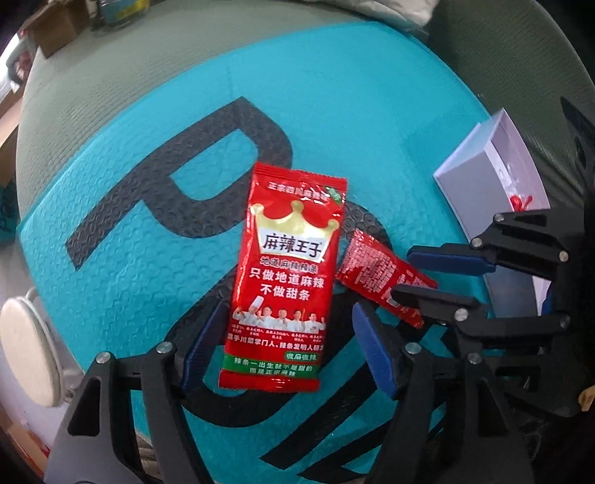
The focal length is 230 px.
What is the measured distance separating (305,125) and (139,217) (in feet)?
0.410

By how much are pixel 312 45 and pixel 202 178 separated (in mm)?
188

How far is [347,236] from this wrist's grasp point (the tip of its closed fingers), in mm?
52

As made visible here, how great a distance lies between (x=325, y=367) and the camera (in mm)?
121

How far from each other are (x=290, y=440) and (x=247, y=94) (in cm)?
24.3

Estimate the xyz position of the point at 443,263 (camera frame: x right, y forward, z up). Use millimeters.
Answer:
(95, 120, -14)

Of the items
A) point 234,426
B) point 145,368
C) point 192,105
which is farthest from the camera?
point 192,105

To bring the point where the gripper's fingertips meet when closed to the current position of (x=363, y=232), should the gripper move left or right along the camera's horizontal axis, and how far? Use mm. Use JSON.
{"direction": "right", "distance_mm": 44}

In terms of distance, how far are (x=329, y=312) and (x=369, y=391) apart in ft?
0.227

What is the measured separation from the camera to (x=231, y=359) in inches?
4.07

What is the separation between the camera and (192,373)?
0.214 ft

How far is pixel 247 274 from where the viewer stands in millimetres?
110

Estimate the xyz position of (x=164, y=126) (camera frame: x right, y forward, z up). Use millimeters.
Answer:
(-88, 129, 80)

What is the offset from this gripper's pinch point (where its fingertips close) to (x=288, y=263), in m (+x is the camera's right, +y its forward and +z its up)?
(-0.001, -0.017, 0.024)

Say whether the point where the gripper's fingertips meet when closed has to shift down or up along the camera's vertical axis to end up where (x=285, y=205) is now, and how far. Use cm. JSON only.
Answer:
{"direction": "up", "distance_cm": 5.3}

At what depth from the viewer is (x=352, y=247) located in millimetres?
132

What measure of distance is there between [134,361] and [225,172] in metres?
0.112

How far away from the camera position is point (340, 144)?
0.150 metres

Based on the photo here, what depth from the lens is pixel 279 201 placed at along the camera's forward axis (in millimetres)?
117

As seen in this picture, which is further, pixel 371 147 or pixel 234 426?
pixel 371 147

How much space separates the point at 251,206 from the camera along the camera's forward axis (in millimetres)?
115

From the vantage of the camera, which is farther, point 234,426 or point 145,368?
point 234,426

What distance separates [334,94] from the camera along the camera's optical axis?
0.161 metres

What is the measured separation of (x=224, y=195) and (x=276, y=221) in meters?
0.038

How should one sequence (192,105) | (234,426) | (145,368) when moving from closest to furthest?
(145,368) < (234,426) < (192,105)

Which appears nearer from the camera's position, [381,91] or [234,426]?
[234,426]

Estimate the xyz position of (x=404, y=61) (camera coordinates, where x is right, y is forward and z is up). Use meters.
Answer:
(0.150, 0.207, 0.238)
